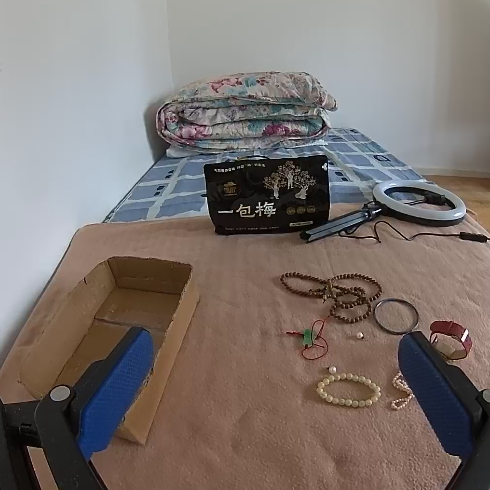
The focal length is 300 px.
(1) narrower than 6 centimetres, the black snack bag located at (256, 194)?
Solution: no
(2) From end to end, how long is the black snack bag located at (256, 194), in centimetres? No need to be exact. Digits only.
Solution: 24
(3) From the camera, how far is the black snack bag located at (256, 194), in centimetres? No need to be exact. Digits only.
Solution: 56
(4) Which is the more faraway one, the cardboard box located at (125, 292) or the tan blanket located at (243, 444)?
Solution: cardboard box
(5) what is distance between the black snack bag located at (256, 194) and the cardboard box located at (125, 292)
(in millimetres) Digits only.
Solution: 299
